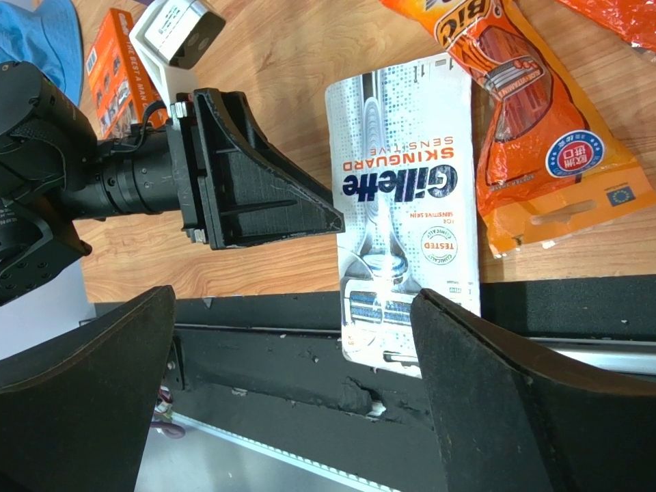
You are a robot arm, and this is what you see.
Input: depth of the spot at pixel (162, 271) relative to the spot at pixel (95, 395), how much more
I need it in mm.
Output: 472 millimetres
Input: Which is the closer of the two, the spot at pixel (542, 188) or the spot at pixel (451, 98)?
Output: the spot at pixel (542, 188)
Input: dist the spot at pixel (296, 229) to the spot at pixel (162, 271)? I need it in mm.
Output: 338 millimetres
